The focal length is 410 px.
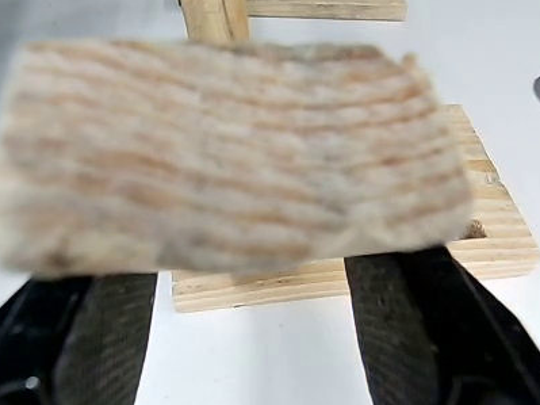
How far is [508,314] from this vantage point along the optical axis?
0.07 m

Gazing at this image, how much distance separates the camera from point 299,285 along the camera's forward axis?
264 millimetres

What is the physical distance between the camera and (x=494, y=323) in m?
0.06

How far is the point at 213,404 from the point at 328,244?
0.700 ft

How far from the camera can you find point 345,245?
0.06 metres

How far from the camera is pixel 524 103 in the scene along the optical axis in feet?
1.30

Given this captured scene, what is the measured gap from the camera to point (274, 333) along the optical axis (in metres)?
0.26

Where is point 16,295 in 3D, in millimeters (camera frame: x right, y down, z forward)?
(-37, 14, 59)

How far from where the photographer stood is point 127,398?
0.07 meters

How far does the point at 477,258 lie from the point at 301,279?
0.12 m

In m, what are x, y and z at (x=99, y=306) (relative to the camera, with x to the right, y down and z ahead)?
(-0.026, 0.016, 0.061)

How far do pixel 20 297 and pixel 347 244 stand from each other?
0.161 ft

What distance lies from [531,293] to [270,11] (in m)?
0.34

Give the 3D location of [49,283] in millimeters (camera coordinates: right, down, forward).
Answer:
(-33, 12, 60)

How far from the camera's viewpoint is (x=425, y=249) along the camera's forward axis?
66 mm

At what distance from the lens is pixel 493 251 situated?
0.932ft
